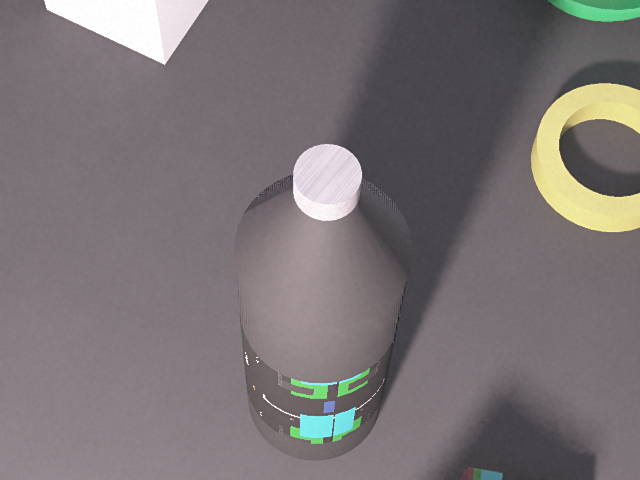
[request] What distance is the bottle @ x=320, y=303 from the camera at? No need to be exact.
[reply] 60 cm
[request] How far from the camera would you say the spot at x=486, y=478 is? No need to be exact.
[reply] 79 cm
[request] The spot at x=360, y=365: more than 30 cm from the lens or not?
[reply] yes
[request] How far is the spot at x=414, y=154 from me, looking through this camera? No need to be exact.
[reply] 92 cm
